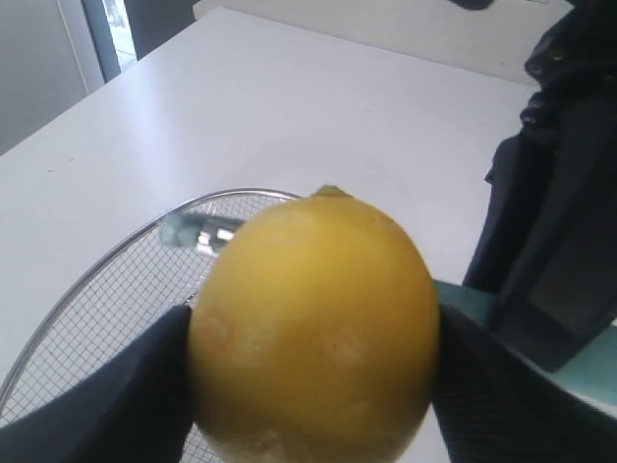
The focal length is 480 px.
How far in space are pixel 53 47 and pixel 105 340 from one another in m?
0.823

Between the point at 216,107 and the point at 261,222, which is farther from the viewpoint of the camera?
the point at 216,107

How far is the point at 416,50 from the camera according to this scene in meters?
0.761

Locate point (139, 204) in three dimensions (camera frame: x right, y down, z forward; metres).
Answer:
(-0.177, -0.028, 0.504)

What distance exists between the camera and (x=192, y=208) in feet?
1.383

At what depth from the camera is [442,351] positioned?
0.107 metres

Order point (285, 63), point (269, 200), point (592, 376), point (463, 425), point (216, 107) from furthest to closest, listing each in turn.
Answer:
point (285, 63) → point (216, 107) → point (269, 200) → point (592, 376) → point (463, 425)

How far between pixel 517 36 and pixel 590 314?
0.670m

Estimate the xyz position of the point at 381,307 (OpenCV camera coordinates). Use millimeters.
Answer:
(14, 14, 91)

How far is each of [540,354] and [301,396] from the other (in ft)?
0.275

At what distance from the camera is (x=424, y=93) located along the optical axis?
68.8 cm

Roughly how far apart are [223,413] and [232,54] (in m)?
0.726

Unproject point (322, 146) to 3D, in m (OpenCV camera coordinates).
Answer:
(0.018, -0.104, 0.592)

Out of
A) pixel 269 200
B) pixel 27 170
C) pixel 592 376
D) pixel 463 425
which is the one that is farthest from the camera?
pixel 27 170

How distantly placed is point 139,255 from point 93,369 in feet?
0.306

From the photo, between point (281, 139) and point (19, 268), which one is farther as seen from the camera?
point (281, 139)

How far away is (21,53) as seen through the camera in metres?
0.904

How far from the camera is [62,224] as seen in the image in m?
0.481

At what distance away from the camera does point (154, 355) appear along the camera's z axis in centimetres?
9.2

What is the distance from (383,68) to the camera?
73.5cm

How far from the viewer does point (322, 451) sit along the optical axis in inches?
3.45

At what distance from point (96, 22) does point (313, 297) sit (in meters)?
1.151

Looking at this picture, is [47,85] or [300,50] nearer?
[300,50]
